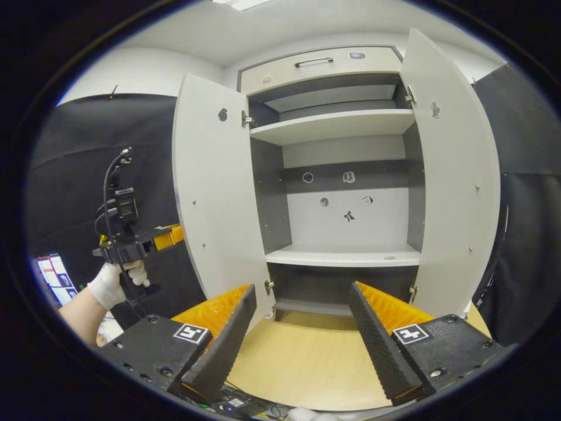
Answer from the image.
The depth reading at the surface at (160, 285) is 96.1cm.
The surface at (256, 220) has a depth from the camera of 57.6cm.
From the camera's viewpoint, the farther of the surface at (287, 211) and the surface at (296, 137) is the surface at (287, 211).
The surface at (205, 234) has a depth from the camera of 39.1cm.
